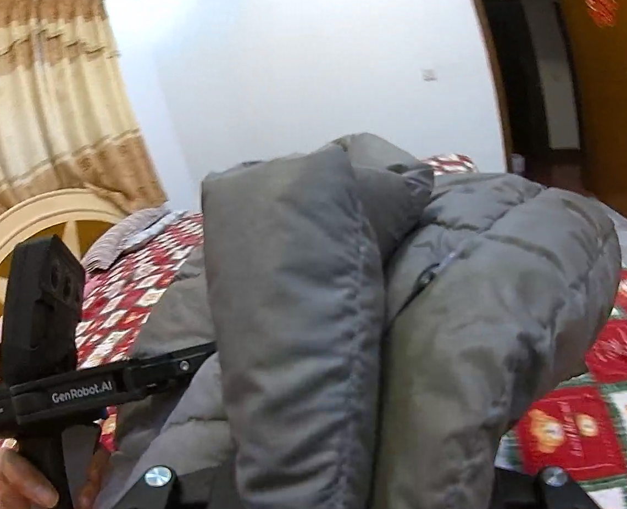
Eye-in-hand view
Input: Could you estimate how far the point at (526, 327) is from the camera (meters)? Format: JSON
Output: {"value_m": 0.064}
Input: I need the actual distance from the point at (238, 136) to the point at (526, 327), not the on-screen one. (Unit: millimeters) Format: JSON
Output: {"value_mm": 2344}
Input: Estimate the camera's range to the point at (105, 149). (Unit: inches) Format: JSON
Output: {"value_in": 55.9}
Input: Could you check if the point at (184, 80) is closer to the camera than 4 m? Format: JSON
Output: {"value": true}
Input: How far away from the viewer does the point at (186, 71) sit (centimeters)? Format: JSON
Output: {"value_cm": 204.2}
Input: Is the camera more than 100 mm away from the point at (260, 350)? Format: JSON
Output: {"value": false}
